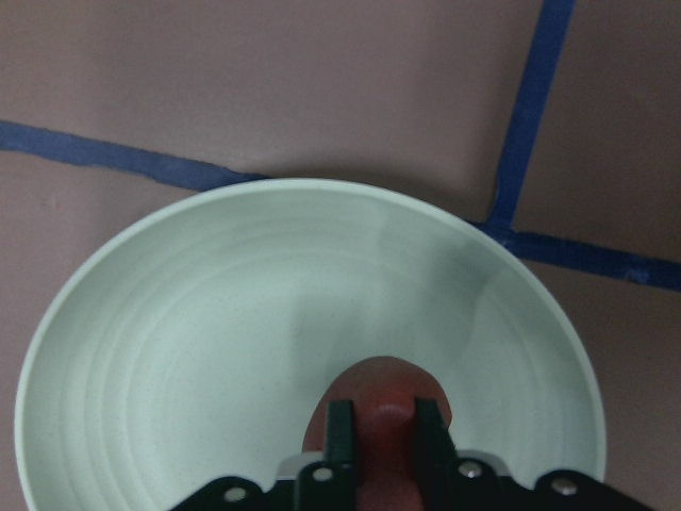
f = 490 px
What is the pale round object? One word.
Plate

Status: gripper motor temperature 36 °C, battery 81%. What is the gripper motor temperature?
The gripper motor temperature is 36 °C.

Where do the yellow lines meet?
The lines are blue, not yellow, and they meet toward the upper right.

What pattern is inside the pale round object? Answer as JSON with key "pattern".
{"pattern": "concentric rings"}

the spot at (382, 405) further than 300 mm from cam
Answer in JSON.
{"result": false}

